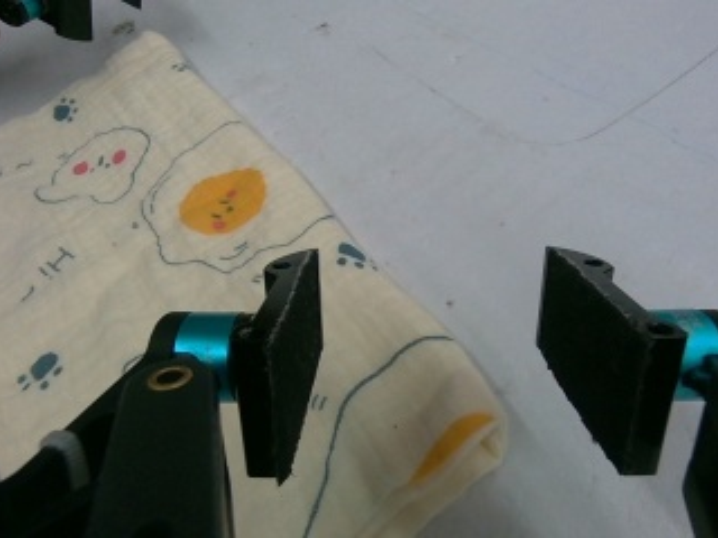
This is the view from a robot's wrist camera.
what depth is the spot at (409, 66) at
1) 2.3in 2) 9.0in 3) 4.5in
2
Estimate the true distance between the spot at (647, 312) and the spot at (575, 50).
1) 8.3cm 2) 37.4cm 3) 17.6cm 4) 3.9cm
3
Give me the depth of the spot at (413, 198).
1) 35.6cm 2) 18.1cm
2
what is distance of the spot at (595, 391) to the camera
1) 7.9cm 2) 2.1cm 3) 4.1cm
1
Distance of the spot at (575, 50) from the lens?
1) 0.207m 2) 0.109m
1
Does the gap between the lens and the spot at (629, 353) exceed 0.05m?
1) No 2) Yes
2
